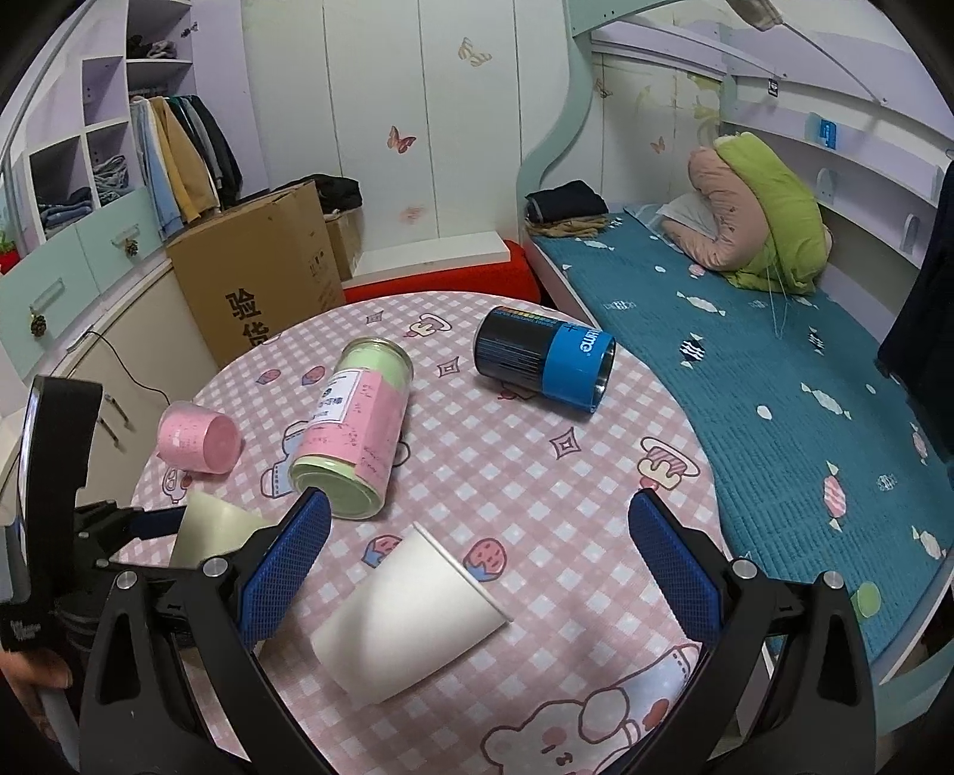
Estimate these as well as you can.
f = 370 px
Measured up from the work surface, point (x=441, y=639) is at five centimetres.
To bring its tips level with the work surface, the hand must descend eleven centimetres.
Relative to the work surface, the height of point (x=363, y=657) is five centimetres.
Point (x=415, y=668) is four centimetres above the work surface.
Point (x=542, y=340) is six centimetres above the work surface.
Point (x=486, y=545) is zero centimetres above the work surface.
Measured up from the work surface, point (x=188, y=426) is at six centimetres.
